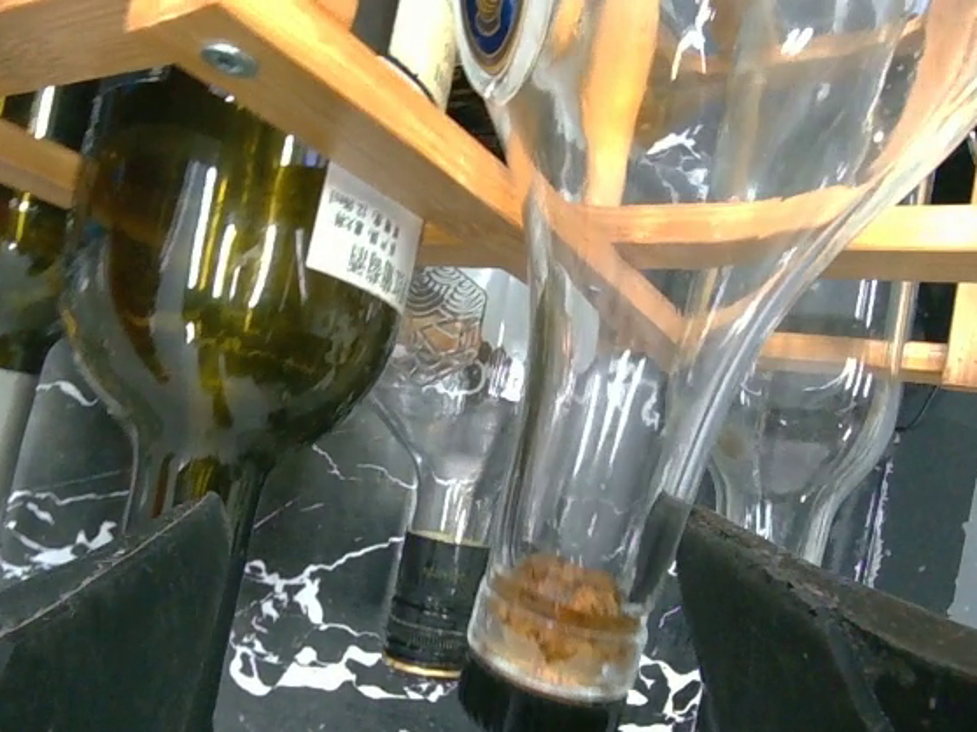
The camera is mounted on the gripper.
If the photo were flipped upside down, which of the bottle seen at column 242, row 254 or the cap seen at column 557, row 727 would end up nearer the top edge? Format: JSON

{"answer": "the cap"}

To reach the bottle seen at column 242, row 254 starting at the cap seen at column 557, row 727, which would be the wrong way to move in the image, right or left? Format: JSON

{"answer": "right"}

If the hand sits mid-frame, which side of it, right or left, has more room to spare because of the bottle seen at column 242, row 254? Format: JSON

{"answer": "right"}

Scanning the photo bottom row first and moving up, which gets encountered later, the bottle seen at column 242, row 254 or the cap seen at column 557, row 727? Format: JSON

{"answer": "the bottle"}

